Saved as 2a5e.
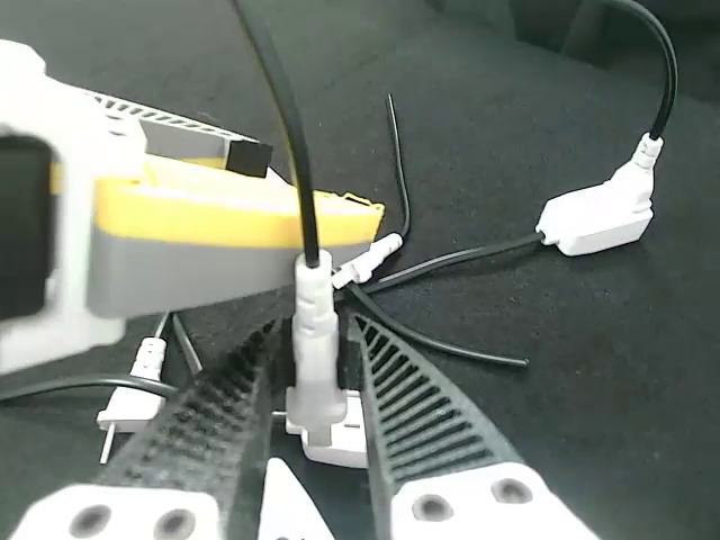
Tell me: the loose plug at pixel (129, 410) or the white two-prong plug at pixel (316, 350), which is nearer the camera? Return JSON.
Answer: {"result": "white two-prong plug"}
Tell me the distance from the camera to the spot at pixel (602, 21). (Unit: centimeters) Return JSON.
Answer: {"result_cm": 42.0}
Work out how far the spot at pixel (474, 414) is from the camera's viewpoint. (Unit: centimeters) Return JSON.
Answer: {"result_cm": 9.4}
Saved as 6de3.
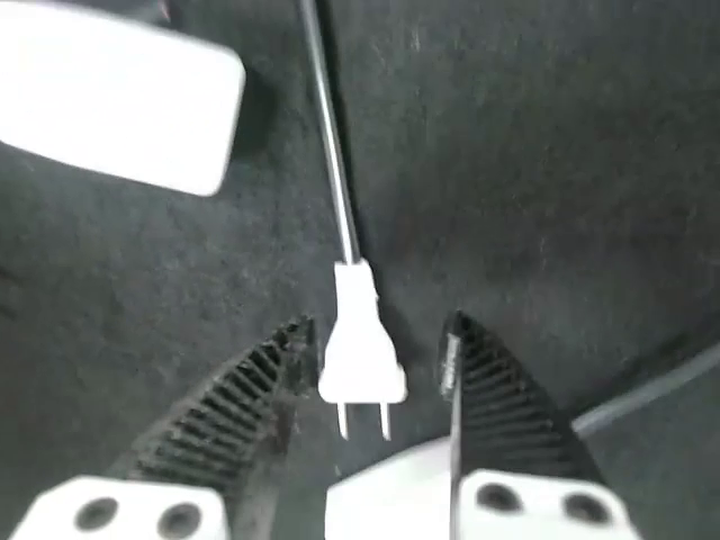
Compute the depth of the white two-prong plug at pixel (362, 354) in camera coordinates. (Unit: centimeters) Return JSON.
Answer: {"result_cm": 13.8}
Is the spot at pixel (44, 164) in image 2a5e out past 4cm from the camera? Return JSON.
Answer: {"result": true}
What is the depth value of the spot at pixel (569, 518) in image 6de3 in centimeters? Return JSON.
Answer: {"result_cm": 7.4}
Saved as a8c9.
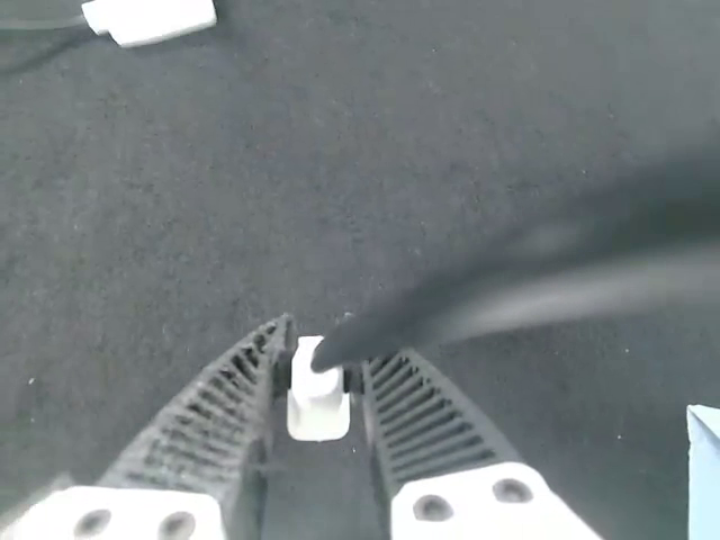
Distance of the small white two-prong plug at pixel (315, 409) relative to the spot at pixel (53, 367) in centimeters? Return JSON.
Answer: {"result_cm": 14.2}
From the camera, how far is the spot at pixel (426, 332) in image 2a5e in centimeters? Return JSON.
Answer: {"result_cm": 23.6}
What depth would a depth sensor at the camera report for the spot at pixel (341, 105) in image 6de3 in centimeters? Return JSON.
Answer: {"result_cm": 12.3}
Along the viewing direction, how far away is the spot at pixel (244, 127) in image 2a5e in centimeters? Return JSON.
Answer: {"result_cm": 33.7}
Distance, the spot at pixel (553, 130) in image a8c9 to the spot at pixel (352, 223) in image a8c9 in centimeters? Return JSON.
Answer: {"result_cm": 11.5}
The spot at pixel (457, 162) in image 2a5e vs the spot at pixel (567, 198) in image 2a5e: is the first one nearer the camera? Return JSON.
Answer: {"result": false}
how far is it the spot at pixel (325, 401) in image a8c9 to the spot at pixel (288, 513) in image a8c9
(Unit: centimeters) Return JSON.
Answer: {"result_cm": 11.1}
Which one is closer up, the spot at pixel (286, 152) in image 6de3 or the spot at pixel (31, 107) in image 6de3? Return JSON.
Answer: {"result": "spot at pixel (31, 107) in image 6de3"}
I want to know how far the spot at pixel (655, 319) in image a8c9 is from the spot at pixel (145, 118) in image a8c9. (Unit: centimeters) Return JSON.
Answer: {"result_cm": 25.5}
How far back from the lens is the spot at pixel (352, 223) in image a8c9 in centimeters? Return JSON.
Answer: {"result_cm": 23.6}
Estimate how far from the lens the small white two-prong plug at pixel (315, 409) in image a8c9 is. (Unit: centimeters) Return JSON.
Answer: {"result_cm": 11.9}
